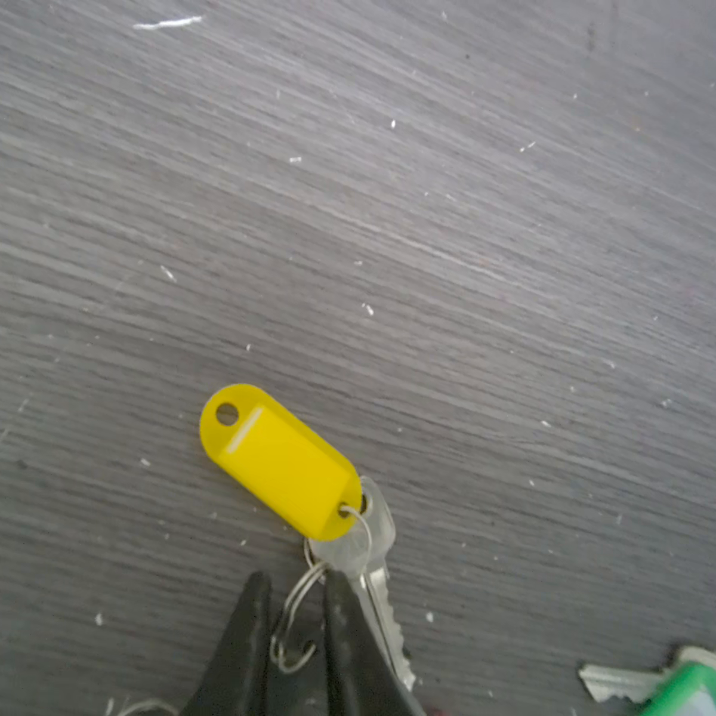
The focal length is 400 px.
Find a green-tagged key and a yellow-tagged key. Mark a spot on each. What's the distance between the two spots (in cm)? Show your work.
Green-tagged key: at (686, 690), depth ≈ 11.8 cm
Yellow-tagged key: at (261, 443), depth ≈ 10.6 cm
Offset in the image plane ≈ 14.3 cm
Depth offset = 11.8 - 10.6 = 1.2 cm
Distance = sqrt(offset in the image plane^2 + depth offset^2) = sqrt(14.3^2 + 1.2^2) = 14.4 cm
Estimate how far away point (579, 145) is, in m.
0.170
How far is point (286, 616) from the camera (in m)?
0.102
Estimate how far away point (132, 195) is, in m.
0.119
